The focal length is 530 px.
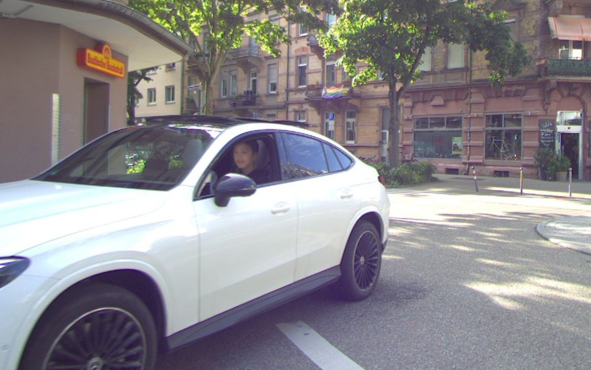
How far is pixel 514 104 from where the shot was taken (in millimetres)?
24576

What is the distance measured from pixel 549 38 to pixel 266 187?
23.8 metres

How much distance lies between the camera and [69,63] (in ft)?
27.4

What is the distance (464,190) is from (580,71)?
9709 mm

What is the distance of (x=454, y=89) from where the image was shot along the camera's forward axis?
27.1 m

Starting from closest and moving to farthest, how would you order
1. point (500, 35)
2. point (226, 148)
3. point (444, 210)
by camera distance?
point (226, 148) < point (444, 210) < point (500, 35)

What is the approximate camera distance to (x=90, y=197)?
3172 millimetres

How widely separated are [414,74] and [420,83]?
13.3ft

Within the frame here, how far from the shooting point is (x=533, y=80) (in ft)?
77.8

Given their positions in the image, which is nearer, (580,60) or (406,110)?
(580,60)

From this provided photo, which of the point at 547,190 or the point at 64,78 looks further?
the point at 547,190

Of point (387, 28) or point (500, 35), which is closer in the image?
point (500, 35)

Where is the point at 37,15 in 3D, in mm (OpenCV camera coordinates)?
(-3614, -2288, 7647)

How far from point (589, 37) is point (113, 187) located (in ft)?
84.4

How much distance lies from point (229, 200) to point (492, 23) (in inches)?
791

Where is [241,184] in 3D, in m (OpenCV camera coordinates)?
(-0.35, -0.01, 3.64)

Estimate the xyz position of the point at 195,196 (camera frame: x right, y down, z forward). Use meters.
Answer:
(-0.61, 0.06, 3.42)

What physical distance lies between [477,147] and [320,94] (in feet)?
36.5

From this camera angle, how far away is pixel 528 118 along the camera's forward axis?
947 inches

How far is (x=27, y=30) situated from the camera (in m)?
7.63

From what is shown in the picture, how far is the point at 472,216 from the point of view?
10.6m

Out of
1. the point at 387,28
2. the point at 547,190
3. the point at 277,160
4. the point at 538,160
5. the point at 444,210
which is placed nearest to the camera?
the point at 277,160

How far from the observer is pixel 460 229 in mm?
9070
